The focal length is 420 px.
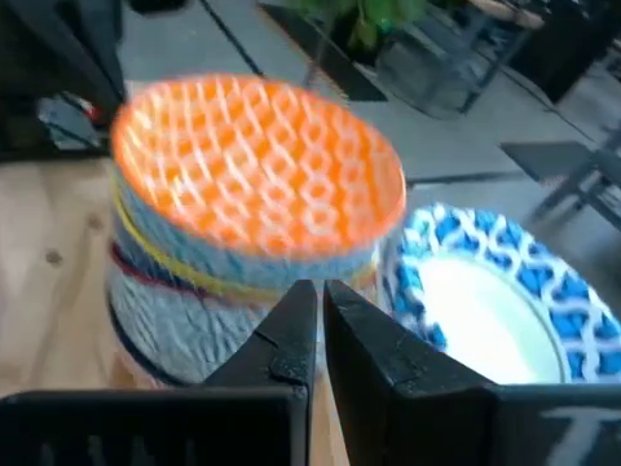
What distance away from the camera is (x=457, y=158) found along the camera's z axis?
2.846m

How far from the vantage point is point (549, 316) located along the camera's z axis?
33.2cm

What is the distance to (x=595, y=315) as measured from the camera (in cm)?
31.5

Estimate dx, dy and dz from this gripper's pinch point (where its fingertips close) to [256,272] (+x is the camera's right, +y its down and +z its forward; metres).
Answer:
(-0.022, -0.005, 0.031)

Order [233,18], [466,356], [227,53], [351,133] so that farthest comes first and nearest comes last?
[233,18] > [227,53] > [466,356] > [351,133]

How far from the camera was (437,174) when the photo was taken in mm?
2607

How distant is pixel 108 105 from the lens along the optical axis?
0.199 m

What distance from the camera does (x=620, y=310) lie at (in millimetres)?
2354

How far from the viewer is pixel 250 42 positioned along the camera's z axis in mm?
2957

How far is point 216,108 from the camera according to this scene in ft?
0.597

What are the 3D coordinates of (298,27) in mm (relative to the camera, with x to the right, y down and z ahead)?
(-101, -1601, 3298)

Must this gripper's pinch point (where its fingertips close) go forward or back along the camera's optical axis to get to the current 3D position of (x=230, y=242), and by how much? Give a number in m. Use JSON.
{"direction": "forward", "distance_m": 0.027}

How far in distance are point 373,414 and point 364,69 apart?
352.0cm

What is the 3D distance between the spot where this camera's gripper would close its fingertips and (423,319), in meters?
0.142

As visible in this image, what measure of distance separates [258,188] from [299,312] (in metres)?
0.091

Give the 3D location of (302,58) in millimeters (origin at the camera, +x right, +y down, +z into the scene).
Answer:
(-66, -1260, 3067)

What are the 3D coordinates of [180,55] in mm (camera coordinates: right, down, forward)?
(-782, -1066, 2489)

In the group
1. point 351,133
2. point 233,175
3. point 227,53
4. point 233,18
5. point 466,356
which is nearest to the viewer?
point 233,175

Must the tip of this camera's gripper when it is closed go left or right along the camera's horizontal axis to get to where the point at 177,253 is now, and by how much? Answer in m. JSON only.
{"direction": "left", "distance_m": 0.049}

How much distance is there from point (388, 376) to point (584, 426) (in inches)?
1.07

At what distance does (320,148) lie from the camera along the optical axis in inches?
7.41

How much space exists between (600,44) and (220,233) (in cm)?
460.0

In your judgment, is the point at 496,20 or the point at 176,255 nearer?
the point at 176,255

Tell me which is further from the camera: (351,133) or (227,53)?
(227,53)

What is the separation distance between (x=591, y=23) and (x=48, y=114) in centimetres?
427.7

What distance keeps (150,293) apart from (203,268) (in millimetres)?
27

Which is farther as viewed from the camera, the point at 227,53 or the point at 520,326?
the point at 227,53
